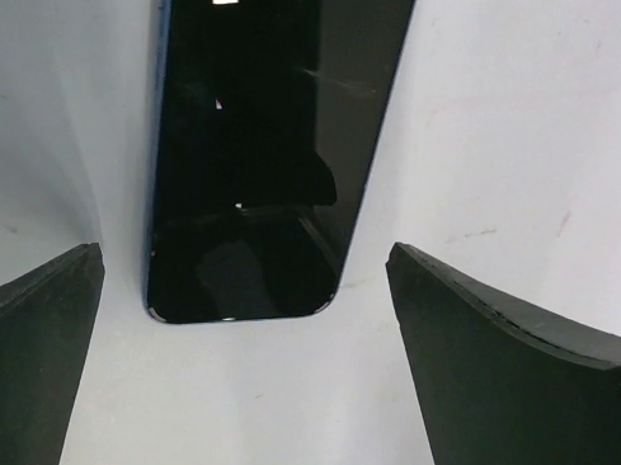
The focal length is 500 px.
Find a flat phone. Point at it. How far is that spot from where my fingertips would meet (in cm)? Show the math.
Where the fingertips would meet: at (244, 256), depth ≈ 14.9 cm
Flat phone: at (280, 83), depth ≈ 14.9 cm
Forward = object depth - fingertip depth = 14.9 - 14.9 = 0.0 cm
Right of the fingertips ≈ 1.1 cm
Down from the fingertips ≈ -5.2 cm
Straight-line distance = sqrt(forward^2 + right^2 + down^2) = sqrt(0.0^2 + 1.1^2 + (-5.2)^2) = 5.3 cm
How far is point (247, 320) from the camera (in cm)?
18.3
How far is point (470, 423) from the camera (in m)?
0.097
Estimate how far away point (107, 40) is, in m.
0.136
